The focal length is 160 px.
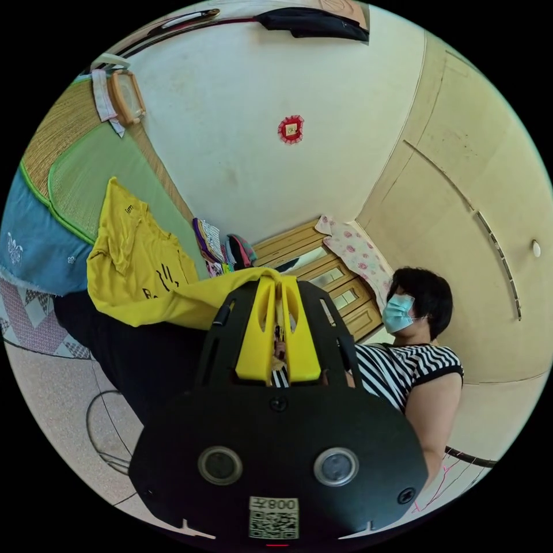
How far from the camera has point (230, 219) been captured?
1.790m

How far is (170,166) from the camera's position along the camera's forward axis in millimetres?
911

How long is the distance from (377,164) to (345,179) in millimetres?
690

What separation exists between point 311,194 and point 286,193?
1.414ft

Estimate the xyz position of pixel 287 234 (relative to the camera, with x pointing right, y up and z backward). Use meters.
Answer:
(0.145, 0.727, -2.479)

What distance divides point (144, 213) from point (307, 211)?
2.241 metres

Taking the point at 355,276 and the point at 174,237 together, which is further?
the point at 355,276

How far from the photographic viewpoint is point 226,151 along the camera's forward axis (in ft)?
3.411

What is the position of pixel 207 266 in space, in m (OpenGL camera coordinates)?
(-0.586, 0.111, -1.269)

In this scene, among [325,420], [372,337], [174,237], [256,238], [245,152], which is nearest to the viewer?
[325,420]

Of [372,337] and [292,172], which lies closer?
[292,172]

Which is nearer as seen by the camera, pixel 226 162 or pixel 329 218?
pixel 226 162

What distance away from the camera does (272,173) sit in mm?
1460

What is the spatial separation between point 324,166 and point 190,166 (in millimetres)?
1481

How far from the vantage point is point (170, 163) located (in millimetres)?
886

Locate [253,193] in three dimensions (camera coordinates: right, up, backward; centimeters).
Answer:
(-26.9, 94.6, -159.7)

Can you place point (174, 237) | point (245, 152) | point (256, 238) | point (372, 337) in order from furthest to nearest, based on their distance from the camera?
1. point (256, 238)
2. point (372, 337)
3. point (245, 152)
4. point (174, 237)

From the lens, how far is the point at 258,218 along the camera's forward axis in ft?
6.558

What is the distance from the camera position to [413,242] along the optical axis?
213.9 cm

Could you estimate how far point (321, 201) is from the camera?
7.383 feet

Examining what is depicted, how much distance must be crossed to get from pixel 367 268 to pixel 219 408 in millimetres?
2471

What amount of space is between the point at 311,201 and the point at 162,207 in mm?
1971

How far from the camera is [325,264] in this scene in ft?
7.638
